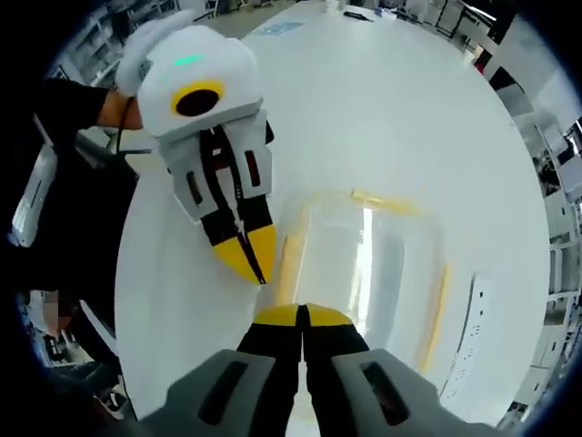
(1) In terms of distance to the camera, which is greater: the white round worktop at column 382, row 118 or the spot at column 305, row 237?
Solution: The white round worktop at column 382, row 118 is more distant.
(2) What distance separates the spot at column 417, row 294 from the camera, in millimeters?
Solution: The spot at column 417, row 294 sits about 199 millimeters away.
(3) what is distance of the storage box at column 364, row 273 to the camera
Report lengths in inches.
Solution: About 8.1 inches from the camera.
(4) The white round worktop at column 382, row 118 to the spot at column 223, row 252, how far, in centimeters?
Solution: Looks like 30.7 centimeters.
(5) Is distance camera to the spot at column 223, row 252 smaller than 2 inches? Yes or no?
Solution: No
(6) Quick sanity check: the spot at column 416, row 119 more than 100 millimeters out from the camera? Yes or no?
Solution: Yes
